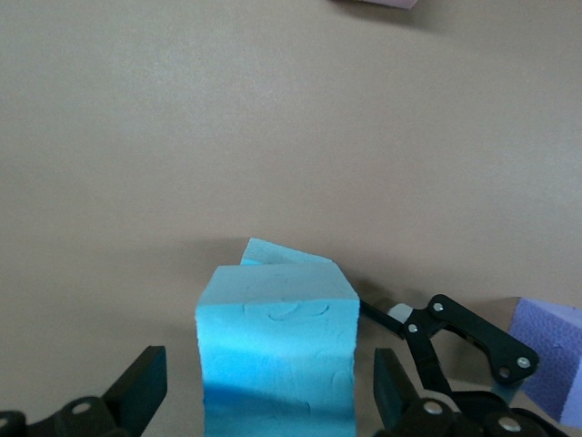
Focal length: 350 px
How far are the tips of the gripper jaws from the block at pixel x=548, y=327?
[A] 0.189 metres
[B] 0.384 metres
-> A
